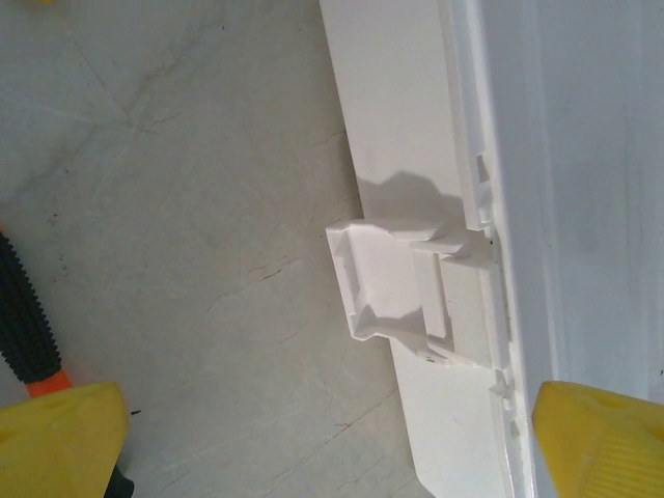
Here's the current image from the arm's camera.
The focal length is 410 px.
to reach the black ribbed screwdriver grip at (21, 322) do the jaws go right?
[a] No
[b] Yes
a

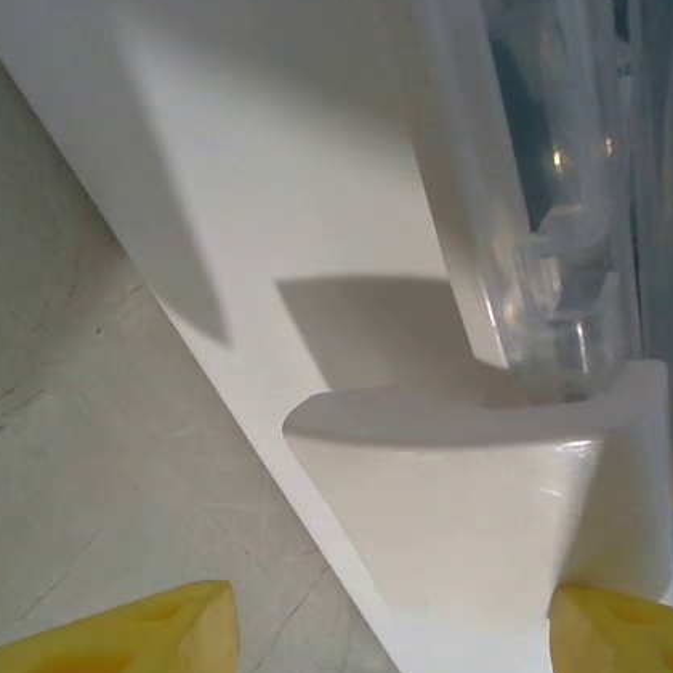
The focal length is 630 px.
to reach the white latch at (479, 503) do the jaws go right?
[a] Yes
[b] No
a

